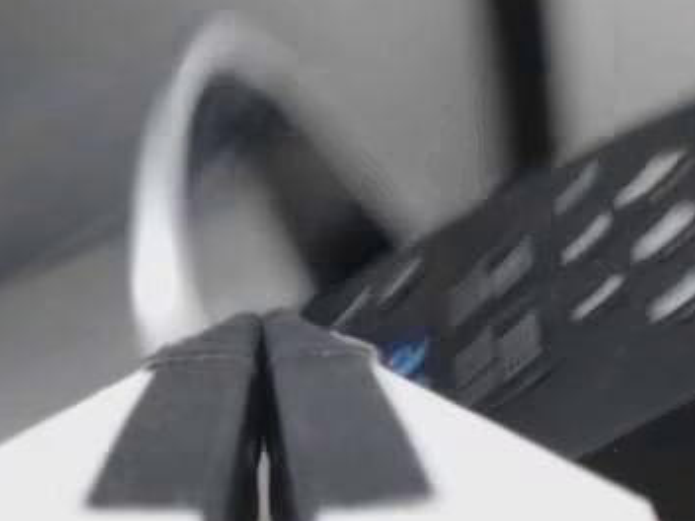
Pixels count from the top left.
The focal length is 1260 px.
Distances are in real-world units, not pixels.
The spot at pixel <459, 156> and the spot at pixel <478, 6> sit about 57 mm from each other.
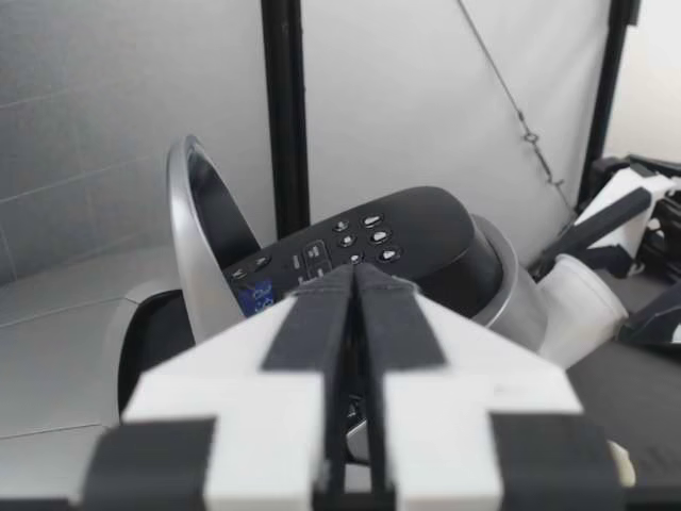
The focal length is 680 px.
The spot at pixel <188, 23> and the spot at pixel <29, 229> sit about 152 mm from each other.
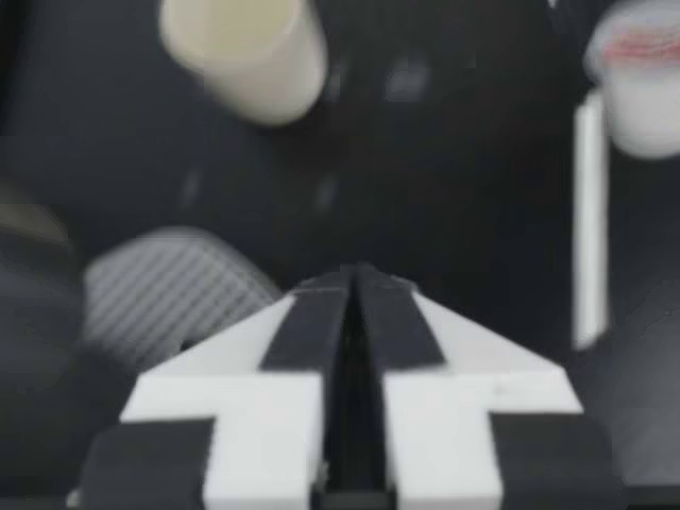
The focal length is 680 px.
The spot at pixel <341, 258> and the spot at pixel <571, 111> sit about 153 mm from each other.
